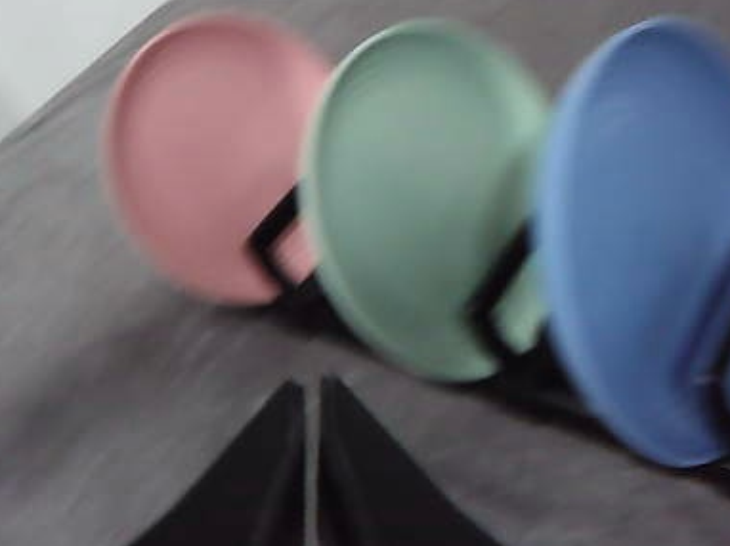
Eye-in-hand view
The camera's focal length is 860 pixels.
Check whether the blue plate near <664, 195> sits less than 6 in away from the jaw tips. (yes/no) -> no
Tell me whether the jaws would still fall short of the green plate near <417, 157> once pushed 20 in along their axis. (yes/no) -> no
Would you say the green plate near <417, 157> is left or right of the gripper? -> right
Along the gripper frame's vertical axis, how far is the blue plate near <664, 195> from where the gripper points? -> down by 3.0 in
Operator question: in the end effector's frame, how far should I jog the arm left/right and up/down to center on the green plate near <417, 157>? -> right by 2.4 in, then down by 3.2 in
